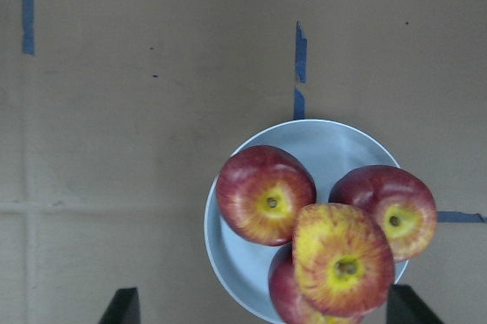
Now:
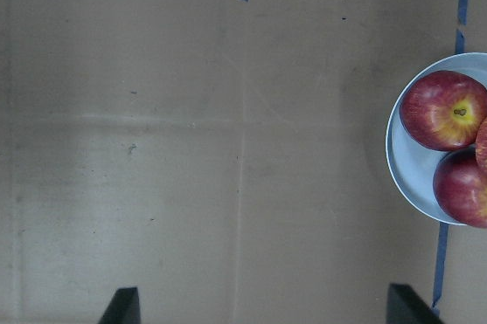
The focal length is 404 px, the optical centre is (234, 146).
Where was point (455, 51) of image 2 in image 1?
[294, 114]
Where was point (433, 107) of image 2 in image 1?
[234, 198]
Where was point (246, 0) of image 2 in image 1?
[31, 54]
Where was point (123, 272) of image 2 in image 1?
out of view
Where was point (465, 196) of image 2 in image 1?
[288, 305]
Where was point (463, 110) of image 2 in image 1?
[274, 201]
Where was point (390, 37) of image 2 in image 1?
[213, 99]
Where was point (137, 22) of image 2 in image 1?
out of view
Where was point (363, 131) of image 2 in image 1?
[185, 212]
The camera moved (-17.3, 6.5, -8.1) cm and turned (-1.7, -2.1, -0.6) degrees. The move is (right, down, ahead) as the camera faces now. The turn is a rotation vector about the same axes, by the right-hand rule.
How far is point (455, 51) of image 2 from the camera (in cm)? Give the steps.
In image 1: (294, 114)
Lens distortion: small
Without the rotation = (294, 114) rotated by (1.7, 2.1, 0.6) degrees = (310, 102)
Shift in x = 310 - 455 = -145 px
Pixels from centre = 310 - 234 = 76 px
Depth = (focal length * move right - pixels from centre * move ahead) / shift = (404 * (-17.3) - 76 * (-8.1)) / (-145) = (-6989.2 - (-615.6)) / (-145) = -6373.6 / (-145) = 44.0 cm
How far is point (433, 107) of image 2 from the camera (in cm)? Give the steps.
In image 1: (234, 198)
Lens distortion: small
Without the rotation = (234, 198) rotated by (1.7, 2.1, 0.6) degrees = (248, 186)
Shift in x = 248 - 433 = -185 px
Pixels from centre = 248 - 234 = 14 px
Depth = (focal length * move right - pixels from centre * move ahead) / shift = (404 * (-17.3) - 14 * (-8.1)) / (-185) = (-6989.2 - (-113.4)) / (-185) = -6875.8 / (-185) = 37.2 cm
